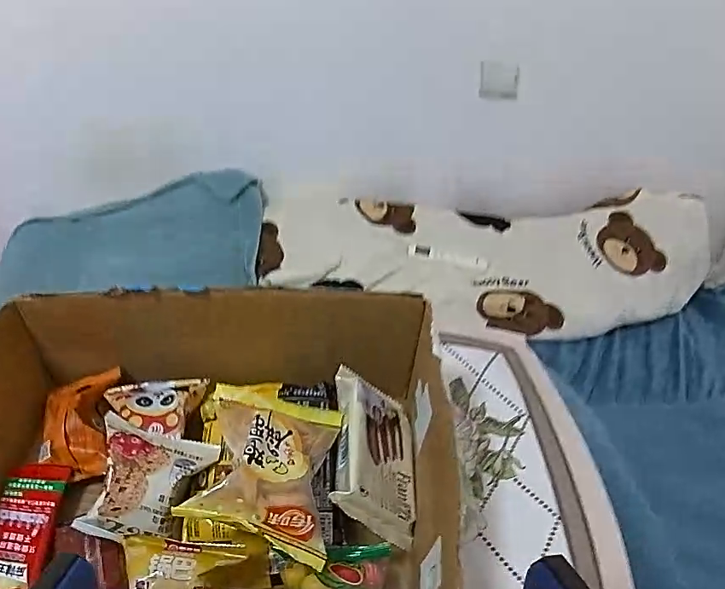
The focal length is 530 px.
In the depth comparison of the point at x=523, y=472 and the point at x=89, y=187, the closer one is the point at x=523, y=472.
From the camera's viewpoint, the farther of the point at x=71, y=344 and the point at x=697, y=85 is the point at x=697, y=85.
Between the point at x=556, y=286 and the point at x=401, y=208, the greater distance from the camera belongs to the point at x=401, y=208.
